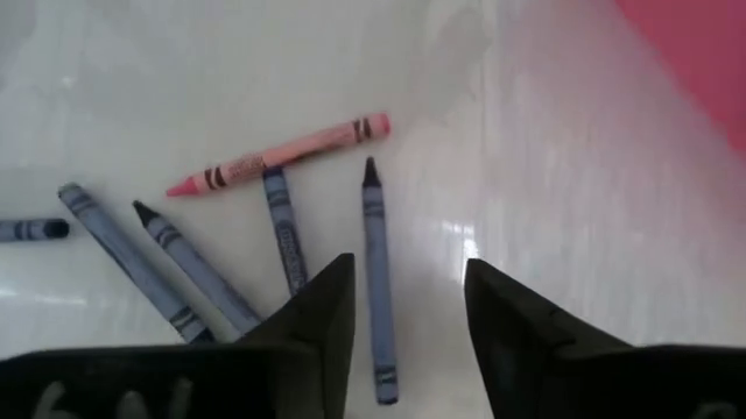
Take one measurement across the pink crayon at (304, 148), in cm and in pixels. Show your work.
Physical size ≈ 9.4 cm
Edges: (166, 193), (388, 122)
Apparent size = √((388 - 166)² + (193 - 122)²) = 233 px
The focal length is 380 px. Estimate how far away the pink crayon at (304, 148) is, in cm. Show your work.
Distance = focal length × physical size / apparent size = 380 × 9.4 / 233 = 15.3 cm
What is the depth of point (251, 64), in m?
0.16
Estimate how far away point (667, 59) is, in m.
0.16
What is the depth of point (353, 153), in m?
0.15
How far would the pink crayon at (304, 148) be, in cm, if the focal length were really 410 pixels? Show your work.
Distance = focal length × physical size / apparent size = 410 × 9.4 / 233 = 16.5 cm
